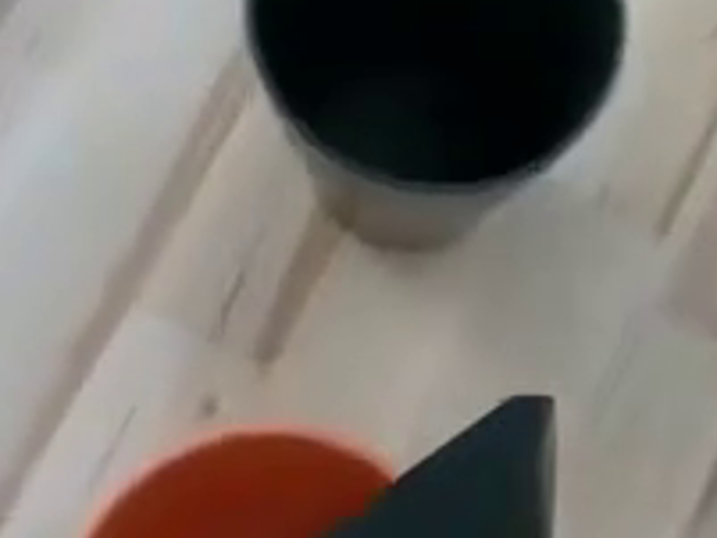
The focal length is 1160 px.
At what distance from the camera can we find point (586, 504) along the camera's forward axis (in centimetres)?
35.1

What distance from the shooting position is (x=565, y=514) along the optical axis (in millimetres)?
351

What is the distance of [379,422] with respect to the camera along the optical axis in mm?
356

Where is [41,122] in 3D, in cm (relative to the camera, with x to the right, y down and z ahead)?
(-8.8, -4.2, 36.8)

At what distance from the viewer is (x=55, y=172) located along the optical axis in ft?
1.200

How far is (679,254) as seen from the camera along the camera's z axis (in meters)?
0.362

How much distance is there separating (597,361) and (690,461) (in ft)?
0.142

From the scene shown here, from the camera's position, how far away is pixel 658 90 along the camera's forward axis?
1.216ft

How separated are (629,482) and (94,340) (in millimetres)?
162

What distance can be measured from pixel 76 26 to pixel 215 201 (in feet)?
0.216

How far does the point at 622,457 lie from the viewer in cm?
35.3

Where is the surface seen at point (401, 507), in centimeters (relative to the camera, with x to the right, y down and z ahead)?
(0.3, 1.7, 8.2)

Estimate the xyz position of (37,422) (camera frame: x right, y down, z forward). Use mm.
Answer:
(-86, 43, 356)

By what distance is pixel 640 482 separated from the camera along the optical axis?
0.352 m

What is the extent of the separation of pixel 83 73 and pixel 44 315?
72 mm

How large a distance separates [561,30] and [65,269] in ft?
0.551

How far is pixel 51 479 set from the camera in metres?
0.354
